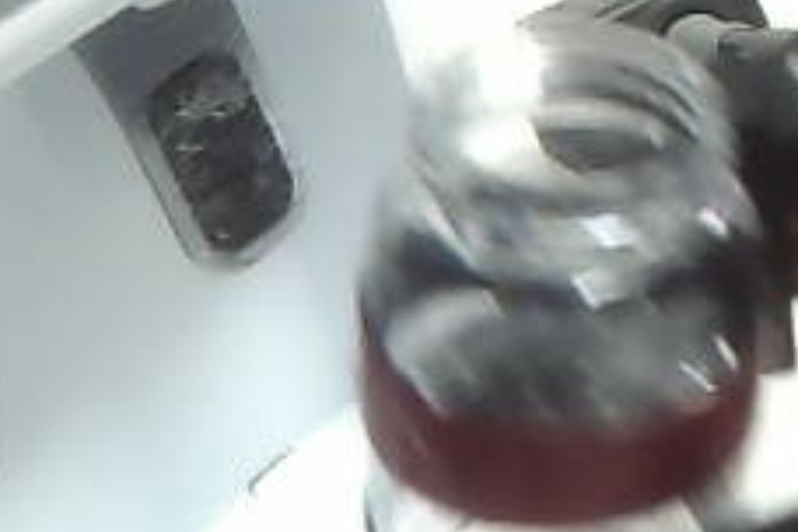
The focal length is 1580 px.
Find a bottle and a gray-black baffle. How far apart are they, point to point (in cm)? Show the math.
Bottle: pixel (554, 376), depth ~ 21.1 cm
Gray-black baffle: pixel (218, 141), depth ~ 39.3 cm
Gap across the image ~ 8.0 cm
Depth gap = 39.3 - 21.1 = 18.2 cm
Total distance = sqrt(gap across the image**2 + depth gap**2) = sqrt(8.0**2 + 18.2**2) = 19.9 cm
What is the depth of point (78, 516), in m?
0.451
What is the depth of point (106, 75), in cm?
37.3
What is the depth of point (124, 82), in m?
0.374
